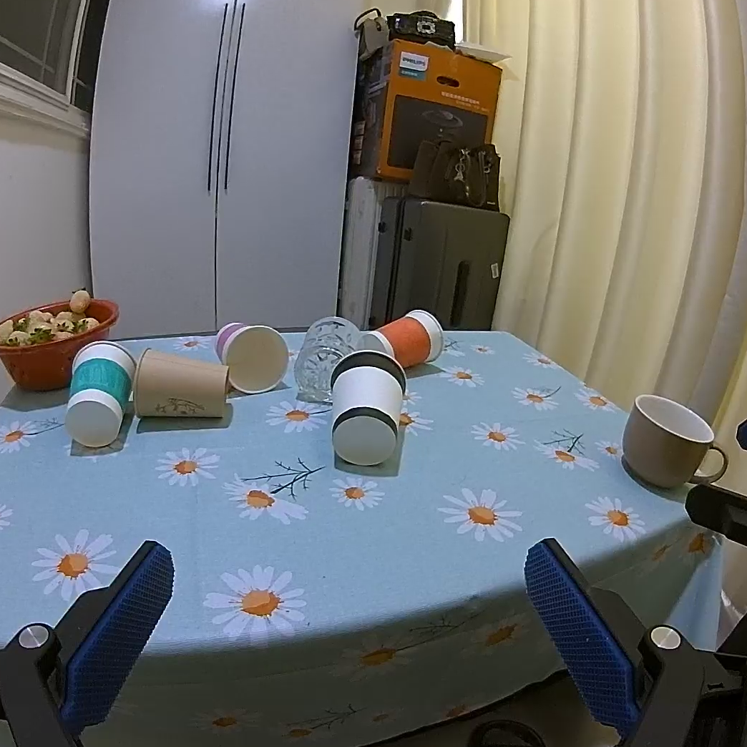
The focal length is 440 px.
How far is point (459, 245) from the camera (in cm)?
127.7
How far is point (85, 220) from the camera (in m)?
1.35
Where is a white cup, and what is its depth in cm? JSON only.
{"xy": [365, 408], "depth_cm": 35.8}
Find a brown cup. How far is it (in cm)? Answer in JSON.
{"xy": [181, 392], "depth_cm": 38.9}
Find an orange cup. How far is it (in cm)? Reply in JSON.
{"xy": [406, 338], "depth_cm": 53.3}
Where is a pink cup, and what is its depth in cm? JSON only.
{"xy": [253, 355], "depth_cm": 46.3}
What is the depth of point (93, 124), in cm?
113.2
